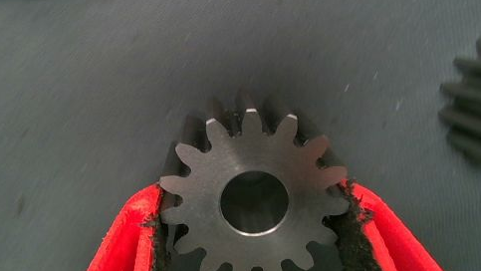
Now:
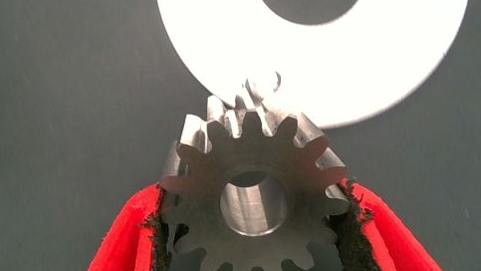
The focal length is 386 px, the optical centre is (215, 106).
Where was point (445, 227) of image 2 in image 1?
[335, 125]
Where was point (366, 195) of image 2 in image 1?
on the gripper
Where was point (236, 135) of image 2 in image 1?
moved
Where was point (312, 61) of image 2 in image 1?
out of view
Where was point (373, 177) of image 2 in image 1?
[206, 67]
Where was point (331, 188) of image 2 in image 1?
on the gripper
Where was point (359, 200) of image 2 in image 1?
on the gripper
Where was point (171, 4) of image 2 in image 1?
out of view
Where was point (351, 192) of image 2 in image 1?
on the gripper
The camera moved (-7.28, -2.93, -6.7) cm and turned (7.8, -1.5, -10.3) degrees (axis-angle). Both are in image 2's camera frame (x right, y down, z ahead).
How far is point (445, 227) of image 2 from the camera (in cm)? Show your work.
In image 1: (335, 125)
Lens distortion: small
Corrected for the turn = (335, 125) rotated by (-7.8, 1.5, 10.3) degrees = (338, 201)
Disparity in x = 338 - 445 = -107 px
Pixels from centre = 338 - 215 = 123 px
Depth = (focal length × move right - pixels from centre × move ahead) / disparity = (386 × (-7.28) - 123 × (-6.7)) / (-107) = (-2810.08 - (-824.1)) / (-107) = -1985.98 / (-107) = 18.6 cm
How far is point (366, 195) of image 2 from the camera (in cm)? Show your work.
In image 1: it moves with the camera, so can't triangulate
Depth by eye ≈ 8.2 cm
